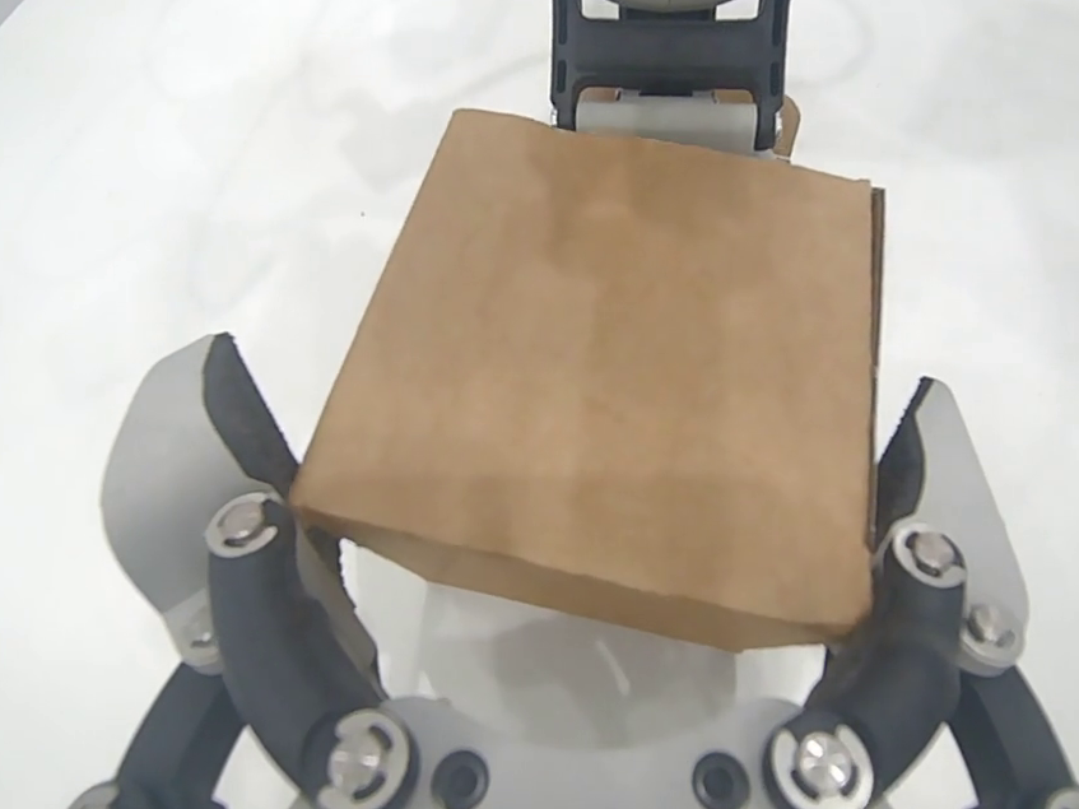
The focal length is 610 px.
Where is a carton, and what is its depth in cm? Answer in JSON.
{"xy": [612, 385], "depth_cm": 9.2}
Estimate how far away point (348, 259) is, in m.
0.200
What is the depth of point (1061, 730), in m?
0.139
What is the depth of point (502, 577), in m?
0.095
